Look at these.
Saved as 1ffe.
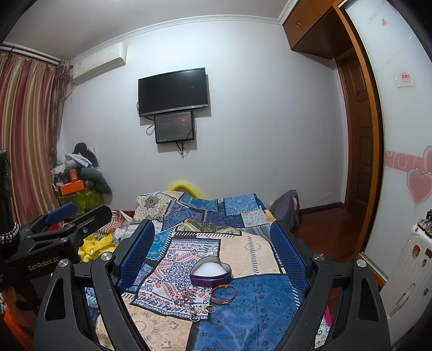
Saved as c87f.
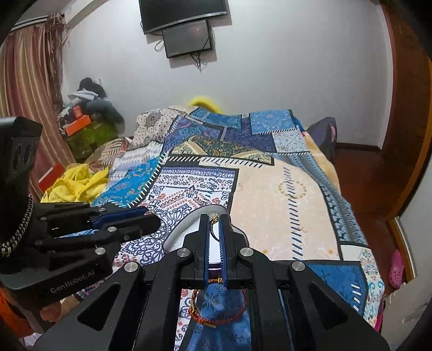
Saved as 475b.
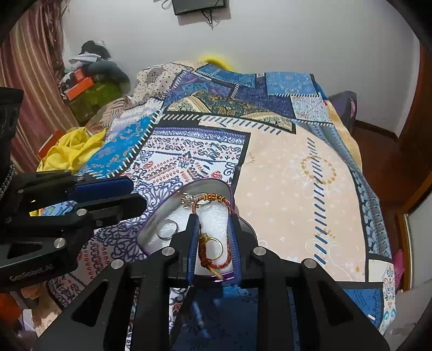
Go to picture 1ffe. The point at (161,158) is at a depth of 1.70 m.
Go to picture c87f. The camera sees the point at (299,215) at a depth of 0.22 m.
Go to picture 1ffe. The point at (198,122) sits 1.62 m from the camera.
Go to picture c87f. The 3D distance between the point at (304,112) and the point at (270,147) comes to 1.05 m.
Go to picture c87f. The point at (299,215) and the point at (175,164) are 0.28 m apart.
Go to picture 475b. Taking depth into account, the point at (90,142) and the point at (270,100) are 0.66 m apart.
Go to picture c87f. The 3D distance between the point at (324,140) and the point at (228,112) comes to 0.86 m.
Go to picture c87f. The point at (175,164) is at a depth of 0.37 m.
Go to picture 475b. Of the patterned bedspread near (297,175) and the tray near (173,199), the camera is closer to the tray.
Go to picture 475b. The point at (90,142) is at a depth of 0.49 m.
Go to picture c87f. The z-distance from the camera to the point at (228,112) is 1.41 m.
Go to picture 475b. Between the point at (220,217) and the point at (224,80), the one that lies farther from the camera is the point at (224,80).
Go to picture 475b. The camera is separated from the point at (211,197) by 0.16 m.
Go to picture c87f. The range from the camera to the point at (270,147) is 0.57 m.
